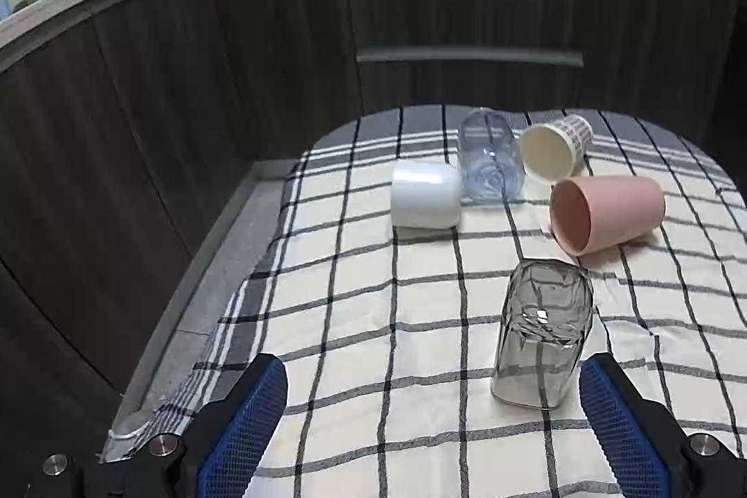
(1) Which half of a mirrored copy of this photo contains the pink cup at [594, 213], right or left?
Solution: left
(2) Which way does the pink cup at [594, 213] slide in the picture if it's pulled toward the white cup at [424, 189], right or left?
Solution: left
